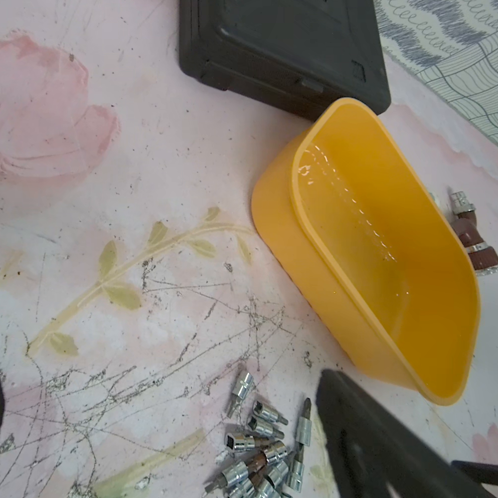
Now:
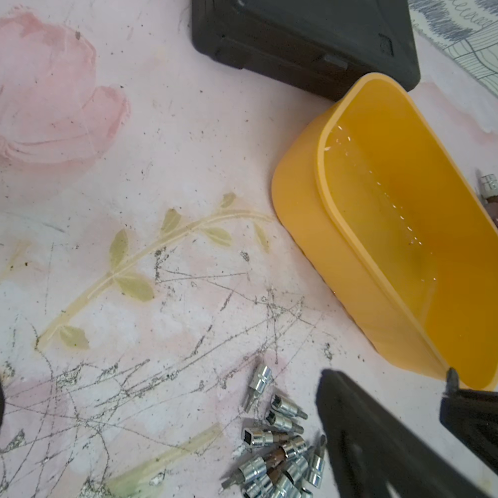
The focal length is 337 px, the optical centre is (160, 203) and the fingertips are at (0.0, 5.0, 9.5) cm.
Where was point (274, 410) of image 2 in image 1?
[256, 416]
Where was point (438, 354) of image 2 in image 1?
[407, 365]
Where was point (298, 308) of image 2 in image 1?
[279, 317]
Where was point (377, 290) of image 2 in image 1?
[349, 303]
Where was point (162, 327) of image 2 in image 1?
[149, 335]
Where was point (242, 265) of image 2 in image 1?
[226, 276]
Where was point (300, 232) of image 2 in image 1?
[278, 246]
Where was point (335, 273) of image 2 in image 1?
[310, 286]
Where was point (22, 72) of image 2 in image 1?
[18, 91]
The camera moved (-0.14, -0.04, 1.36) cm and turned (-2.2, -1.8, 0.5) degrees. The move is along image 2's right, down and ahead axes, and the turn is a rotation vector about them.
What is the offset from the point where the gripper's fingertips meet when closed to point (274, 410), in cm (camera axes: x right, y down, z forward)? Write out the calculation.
Match in image 1: (256, 416)
Lens distortion: small
Corrected for the turn = (256, 416) rotated by (2.2, 1.8, -0.5) degrees = (267, 399)
Shift in y = 399 - 410 = -11 px
Pixels from centre = 399 - 203 = 196 px
Depth = (focal length · move down - pixels from centre · move ahead) / shift = (337 · (-0.04) - 196 · 1.36) / (-11) = (-13.48 - 266.56) / (-11) = -280.04 / (-11) = 25.5 cm
Right of the camera ≈ 8.7 cm
Down from the camera ≈ 14.8 cm
Offset = (right, down, depth) - fingertips = (8.7, 14.8, 25.5) - (0.0, 5.0, 9.5) = (8.7, 9.8, 16.0) cm
Would the fingertips close on that exact spot? no
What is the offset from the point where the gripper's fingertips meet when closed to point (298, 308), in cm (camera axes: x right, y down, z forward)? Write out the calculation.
Match in image 1: (279, 317)
Lens distortion: small
Corrected for the turn = (279, 317) rotated by (2.2, 1.8, -0.5) degrees = (290, 303)
Shift in x = 290 - 298 = -8 px, too small to triangulate
Estimated depth ≈ 28.7 cm
Right of the camera ≈ 11.9 cm
Down from the camera ≈ 8.5 cm
Offset = (right, down, depth) - fingertips = (11.9, 8.5, 28.7) - (0.0, 5.0, 9.5) = (11.9, 3.5, 19.2) cm
Would the fingertips close on that exact spot? no
